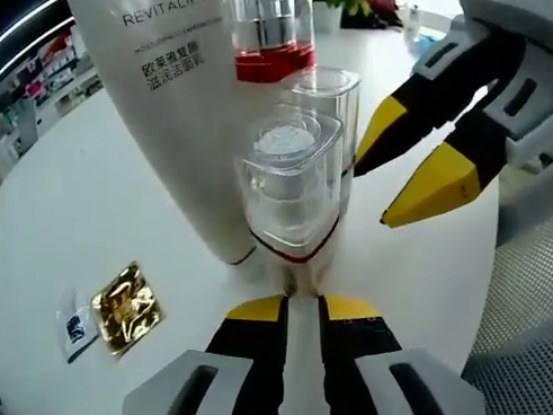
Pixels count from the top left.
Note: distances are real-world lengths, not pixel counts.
I want to know how far pixel <167, 214> is from pixel <130, 58>. About 0.181 m.
I want to know how far pixel <269, 70> is from pixel <115, 301>. About 0.202 m.
I want to know how far pixel <274, 311> is from pixel <444, 193>. About 0.086 m.
